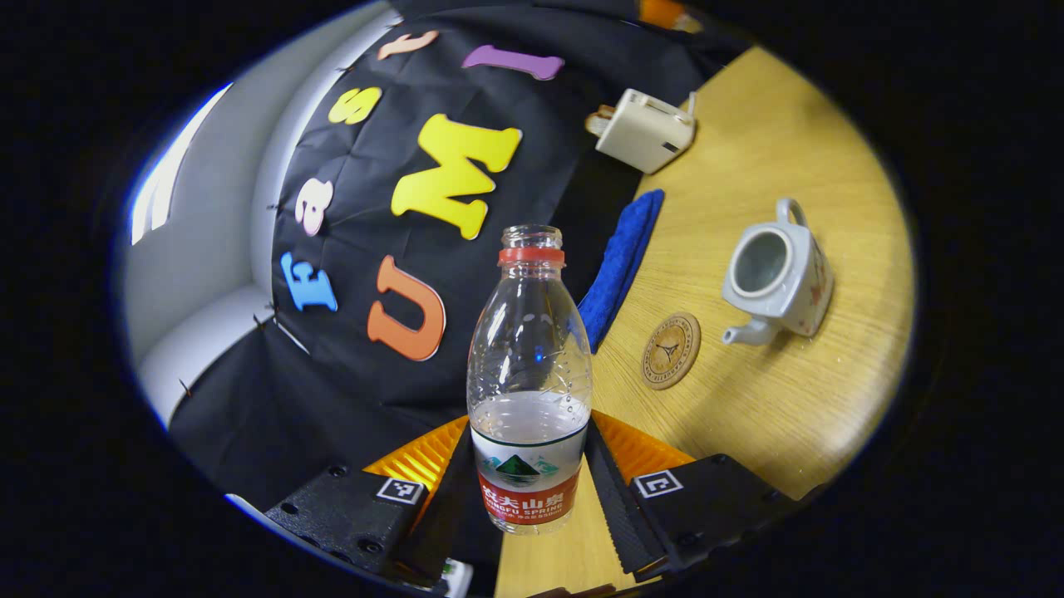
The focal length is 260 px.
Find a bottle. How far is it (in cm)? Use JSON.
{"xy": [529, 374], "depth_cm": 9.4}
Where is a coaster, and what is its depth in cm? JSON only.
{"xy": [670, 350], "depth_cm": 25.1}
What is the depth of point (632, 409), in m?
0.265
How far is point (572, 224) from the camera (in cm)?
57.9
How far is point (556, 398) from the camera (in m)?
0.095
